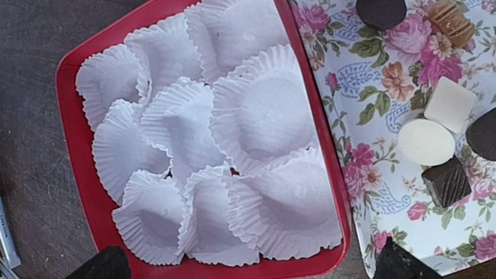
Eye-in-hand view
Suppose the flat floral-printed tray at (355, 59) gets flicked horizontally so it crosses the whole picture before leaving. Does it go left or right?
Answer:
Left.
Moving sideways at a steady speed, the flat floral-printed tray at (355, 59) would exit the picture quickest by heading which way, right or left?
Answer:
Right.
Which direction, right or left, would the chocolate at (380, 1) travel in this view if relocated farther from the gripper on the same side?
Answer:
Right.
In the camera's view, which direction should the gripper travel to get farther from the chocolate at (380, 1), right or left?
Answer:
Left.
